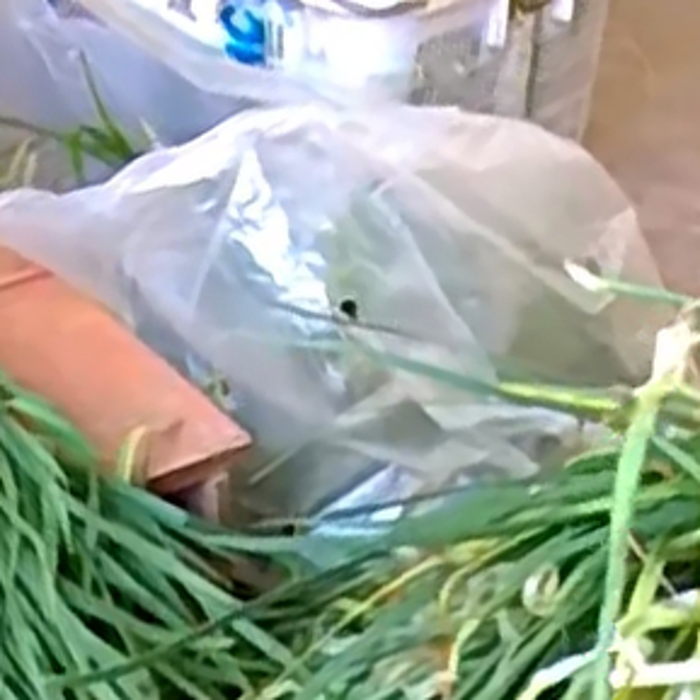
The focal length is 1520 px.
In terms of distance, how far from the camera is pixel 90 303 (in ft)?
3.39

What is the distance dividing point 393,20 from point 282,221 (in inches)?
21.36

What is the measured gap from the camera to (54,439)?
861 mm

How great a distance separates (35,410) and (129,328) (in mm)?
168

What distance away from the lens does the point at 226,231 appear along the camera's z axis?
92.0 cm

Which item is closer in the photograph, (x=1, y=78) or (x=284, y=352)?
(x=284, y=352)

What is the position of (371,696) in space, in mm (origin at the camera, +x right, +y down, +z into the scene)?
(10, 161, 732)

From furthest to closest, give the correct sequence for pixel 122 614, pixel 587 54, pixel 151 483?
1. pixel 587 54
2. pixel 151 483
3. pixel 122 614

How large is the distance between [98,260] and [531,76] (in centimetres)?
72.5

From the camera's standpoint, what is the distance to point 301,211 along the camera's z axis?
95.1 cm

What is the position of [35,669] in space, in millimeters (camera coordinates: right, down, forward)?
(-151, 153, 752)

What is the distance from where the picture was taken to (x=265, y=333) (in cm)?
96.0

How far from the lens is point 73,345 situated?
1.04m

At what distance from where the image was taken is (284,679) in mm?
800

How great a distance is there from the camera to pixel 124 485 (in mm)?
859

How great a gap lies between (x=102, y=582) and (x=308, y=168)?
10.93 inches

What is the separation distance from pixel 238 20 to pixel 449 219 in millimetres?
552

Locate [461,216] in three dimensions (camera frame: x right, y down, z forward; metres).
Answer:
(0.072, -0.086, 0.974)

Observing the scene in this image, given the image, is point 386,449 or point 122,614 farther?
point 386,449

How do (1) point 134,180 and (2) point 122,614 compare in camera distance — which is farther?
(1) point 134,180

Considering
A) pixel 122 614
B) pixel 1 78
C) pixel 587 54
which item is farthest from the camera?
pixel 587 54

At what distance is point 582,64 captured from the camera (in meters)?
1.72

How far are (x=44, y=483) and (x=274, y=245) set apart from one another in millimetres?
197
